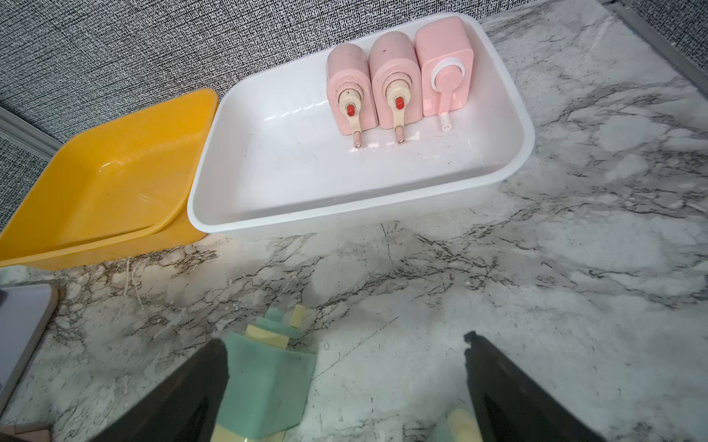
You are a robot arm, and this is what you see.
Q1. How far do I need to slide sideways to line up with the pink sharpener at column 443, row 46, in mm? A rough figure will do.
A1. right 104

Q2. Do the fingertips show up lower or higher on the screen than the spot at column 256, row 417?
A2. higher

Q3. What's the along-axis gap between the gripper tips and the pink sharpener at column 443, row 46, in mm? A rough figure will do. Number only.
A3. 252

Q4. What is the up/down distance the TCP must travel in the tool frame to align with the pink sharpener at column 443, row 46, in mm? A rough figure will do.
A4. up 120

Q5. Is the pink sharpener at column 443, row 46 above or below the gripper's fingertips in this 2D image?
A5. above

